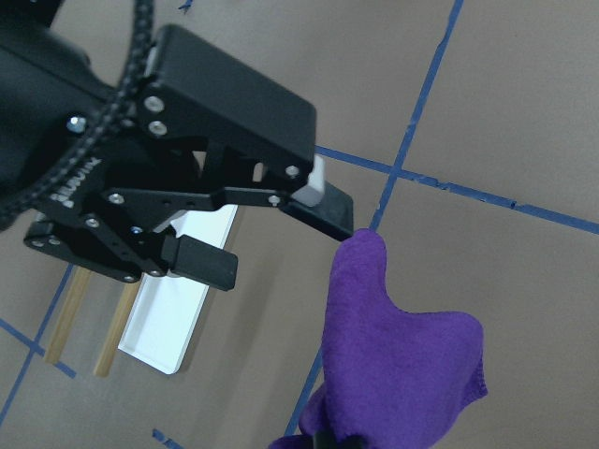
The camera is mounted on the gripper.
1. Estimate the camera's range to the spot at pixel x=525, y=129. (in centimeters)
Approx. 45.7 cm
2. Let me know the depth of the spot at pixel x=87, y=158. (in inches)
Approx. 6.4 in
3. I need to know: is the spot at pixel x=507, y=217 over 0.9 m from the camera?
No
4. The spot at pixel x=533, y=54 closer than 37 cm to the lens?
No
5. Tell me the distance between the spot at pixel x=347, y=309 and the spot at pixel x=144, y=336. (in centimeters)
Approx. 46.3 cm
